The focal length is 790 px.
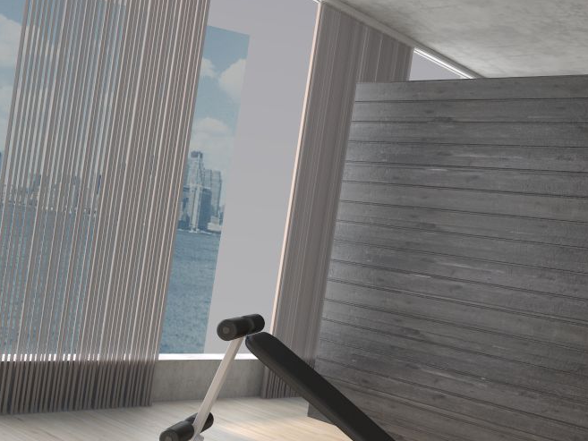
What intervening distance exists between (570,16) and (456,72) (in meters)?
1.76

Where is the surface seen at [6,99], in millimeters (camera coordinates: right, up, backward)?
(-11256, 4710, -32003)

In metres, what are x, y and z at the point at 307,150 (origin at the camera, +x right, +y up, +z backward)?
(0.09, 0.47, -5.46)

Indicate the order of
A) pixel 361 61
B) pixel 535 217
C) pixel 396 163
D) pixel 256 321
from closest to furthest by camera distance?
pixel 256 321 → pixel 535 217 → pixel 396 163 → pixel 361 61

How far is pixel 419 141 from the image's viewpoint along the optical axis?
468 cm

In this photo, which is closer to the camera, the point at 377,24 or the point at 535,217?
the point at 535,217

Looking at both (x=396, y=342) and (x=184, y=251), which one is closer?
(x=396, y=342)

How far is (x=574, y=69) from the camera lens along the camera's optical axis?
20.5 ft

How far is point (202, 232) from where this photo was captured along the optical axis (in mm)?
34274

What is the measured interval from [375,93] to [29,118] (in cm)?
206

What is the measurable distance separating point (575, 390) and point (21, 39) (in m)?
3.20

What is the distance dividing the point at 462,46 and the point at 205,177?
28.6m

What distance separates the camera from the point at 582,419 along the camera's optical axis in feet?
12.5

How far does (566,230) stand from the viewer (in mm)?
3993

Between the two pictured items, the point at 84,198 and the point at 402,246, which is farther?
the point at 402,246

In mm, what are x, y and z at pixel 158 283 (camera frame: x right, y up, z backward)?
(-787, -367, -4654)

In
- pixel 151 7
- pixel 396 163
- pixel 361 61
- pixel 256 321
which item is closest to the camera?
pixel 256 321

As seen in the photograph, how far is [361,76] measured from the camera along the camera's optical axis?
19.1 ft

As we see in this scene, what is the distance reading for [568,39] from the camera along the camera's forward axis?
5.54 m

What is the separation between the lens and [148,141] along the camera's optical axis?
15.0 feet

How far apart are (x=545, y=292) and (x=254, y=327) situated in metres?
1.66

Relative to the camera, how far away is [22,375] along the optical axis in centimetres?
415

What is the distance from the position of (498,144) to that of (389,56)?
6.36 feet
